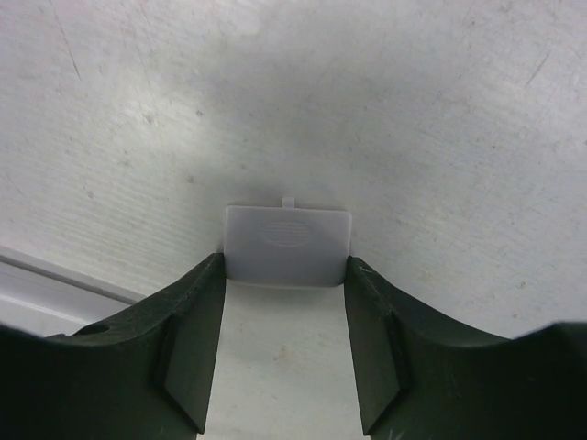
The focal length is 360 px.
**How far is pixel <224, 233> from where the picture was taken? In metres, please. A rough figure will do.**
0.14 meters

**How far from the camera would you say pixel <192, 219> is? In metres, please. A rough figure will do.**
0.14 meters

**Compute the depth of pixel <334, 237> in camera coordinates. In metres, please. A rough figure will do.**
0.14 meters

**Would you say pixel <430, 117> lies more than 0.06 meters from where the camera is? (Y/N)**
Y

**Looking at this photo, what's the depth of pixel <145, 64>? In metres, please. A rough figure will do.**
0.12 meters

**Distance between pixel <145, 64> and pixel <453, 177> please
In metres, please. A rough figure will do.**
0.11 meters

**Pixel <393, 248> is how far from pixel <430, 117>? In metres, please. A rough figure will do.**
0.05 meters

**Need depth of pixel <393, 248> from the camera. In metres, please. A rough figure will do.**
0.15 meters

